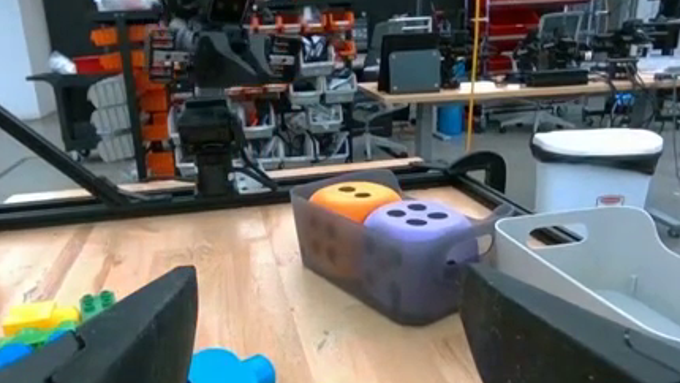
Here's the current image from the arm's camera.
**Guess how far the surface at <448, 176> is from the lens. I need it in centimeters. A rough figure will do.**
82 cm.

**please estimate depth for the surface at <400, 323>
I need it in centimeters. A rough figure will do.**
45 cm.

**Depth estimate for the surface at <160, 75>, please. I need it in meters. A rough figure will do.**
0.55 m.

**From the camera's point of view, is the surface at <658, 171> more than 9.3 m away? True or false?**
False.

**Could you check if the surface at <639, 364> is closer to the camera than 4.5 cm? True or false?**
False.

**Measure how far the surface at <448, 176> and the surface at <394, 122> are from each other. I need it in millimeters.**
3156 mm.

